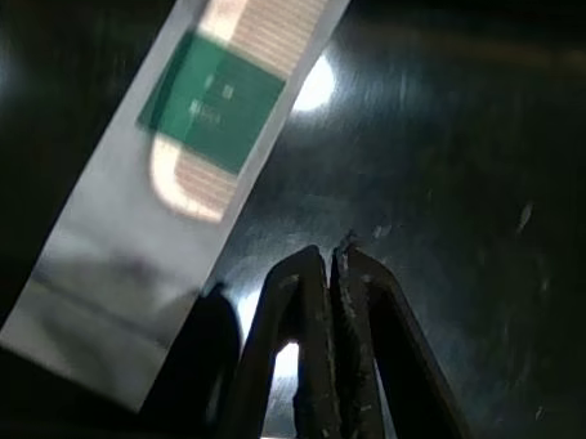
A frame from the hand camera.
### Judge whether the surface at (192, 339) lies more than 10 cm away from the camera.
yes

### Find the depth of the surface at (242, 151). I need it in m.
Depth: 0.212 m.

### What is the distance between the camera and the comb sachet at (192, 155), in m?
About 0.210 m.

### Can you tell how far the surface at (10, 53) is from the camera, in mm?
I'd say 213 mm.

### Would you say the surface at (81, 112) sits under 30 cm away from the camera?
yes

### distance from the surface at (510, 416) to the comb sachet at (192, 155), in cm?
approx 10.5 cm

